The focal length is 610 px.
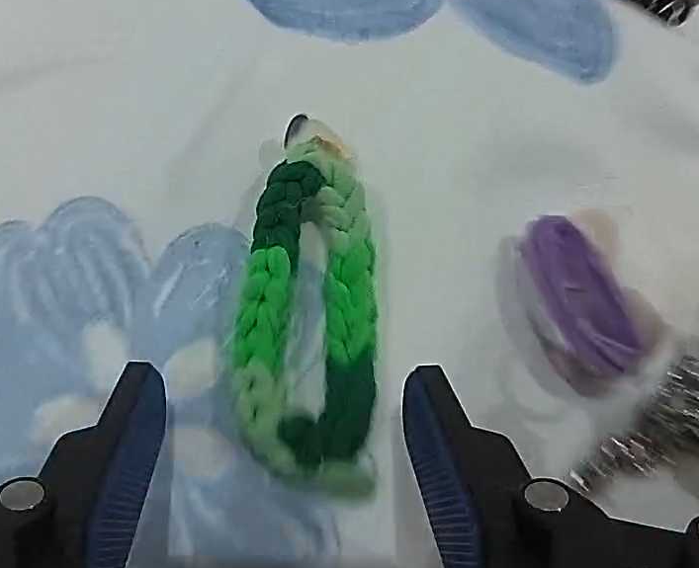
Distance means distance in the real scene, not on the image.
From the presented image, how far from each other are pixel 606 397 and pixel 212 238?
114 millimetres

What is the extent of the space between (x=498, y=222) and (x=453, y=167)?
0.067 ft

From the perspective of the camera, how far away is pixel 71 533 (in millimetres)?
73

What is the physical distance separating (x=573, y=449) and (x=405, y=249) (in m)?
0.070

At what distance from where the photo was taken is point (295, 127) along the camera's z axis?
156 mm

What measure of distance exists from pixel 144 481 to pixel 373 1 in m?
0.164

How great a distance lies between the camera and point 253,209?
15.2 cm

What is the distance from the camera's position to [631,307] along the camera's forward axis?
0.516ft

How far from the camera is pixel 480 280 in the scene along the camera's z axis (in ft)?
0.527

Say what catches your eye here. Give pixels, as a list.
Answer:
- braided green loom-band bracelet (312, 327)

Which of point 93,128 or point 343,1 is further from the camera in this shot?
point 343,1

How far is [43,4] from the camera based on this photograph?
157 mm

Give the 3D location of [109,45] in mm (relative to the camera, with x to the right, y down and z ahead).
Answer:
(-70, -69, 158)

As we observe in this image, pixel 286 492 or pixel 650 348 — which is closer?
pixel 286 492

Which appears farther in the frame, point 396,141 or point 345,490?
point 396,141

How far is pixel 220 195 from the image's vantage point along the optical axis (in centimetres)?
15.2

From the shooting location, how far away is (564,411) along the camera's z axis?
15.3cm

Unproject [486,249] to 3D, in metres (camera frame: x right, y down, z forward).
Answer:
(0.038, -0.009, 0.164)
